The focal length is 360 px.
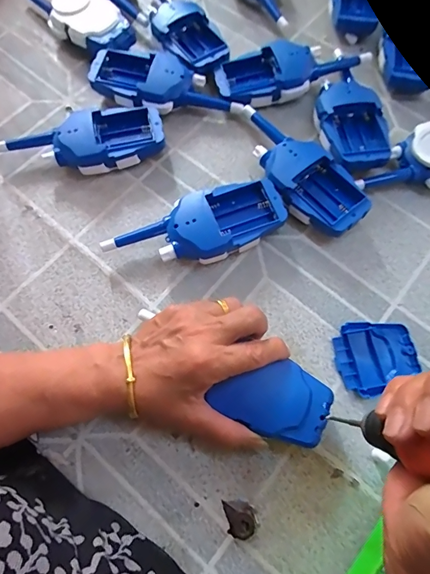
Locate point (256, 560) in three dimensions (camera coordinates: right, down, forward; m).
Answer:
(0.030, 0.199, 0.264)

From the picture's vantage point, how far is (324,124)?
35.7 centimetres

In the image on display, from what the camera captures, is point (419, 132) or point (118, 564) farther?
point (419, 132)

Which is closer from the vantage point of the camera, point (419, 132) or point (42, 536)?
point (42, 536)

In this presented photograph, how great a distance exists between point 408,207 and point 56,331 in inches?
13.83

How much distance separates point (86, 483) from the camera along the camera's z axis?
11.08 inches

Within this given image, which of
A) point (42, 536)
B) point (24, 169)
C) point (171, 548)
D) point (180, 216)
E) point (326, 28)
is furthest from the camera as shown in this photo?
point (326, 28)

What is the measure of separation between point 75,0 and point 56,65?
0.067 m

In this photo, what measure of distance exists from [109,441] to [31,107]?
14.04 inches

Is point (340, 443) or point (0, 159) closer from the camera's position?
point (340, 443)

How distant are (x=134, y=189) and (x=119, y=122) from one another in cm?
7.1

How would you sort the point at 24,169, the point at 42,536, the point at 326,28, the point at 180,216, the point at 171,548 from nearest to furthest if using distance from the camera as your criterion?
1. the point at 42,536
2. the point at 171,548
3. the point at 180,216
4. the point at 24,169
5. the point at 326,28

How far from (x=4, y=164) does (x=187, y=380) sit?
0.300 meters

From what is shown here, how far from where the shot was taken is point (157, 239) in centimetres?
34.6

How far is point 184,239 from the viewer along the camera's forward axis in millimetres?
320

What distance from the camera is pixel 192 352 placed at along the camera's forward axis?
0.249 metres

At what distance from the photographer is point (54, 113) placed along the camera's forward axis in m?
0.396

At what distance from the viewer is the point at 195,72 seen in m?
0.383

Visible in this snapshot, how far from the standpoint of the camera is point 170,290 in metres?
0.335

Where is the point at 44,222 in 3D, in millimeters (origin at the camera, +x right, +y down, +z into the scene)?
(-167, -63, 356)

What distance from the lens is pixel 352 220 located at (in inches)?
12.79

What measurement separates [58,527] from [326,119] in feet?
1.316

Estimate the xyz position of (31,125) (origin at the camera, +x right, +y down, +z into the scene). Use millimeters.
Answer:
(-200, -175, 395)
